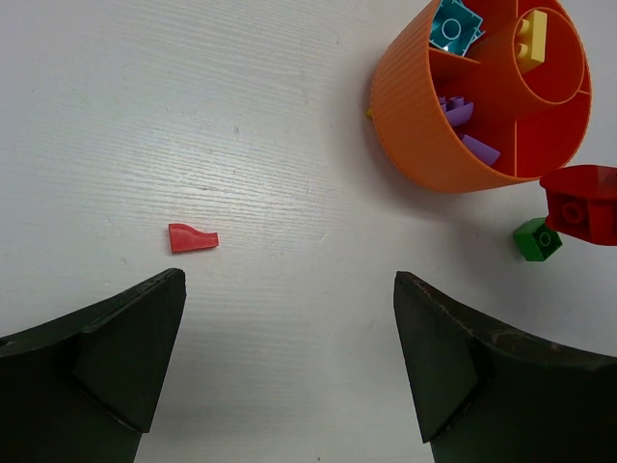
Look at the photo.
Would someone who claims the small red lego at (581, 192) lies left of the image centre be mistaken?
Yes.

Suppose a laser rangefinder on the camera measures both. Which reflection returns sooner, the green lego at (536, 240) or the small red lego at (581, 192)?
The small red lego.

